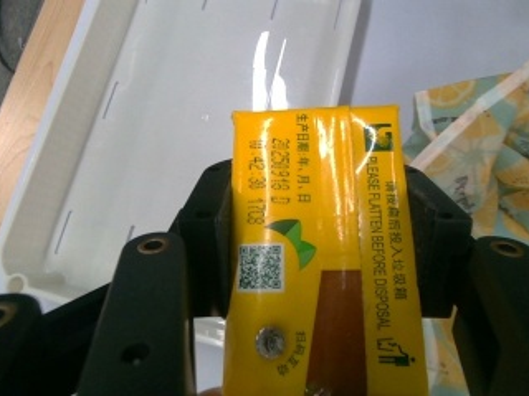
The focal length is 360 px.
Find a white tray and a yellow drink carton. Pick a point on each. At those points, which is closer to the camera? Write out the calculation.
White tray: at (141, 124), depth ≈ 29.6 cm
Yellow drink carton: at (319, 248), depth ≈ 8.7 cm
Compare the depths: 8.7 < 29.6
Closer: yellow drink carton
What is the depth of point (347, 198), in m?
0.09
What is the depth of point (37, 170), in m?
0.26
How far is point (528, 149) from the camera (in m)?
0.22
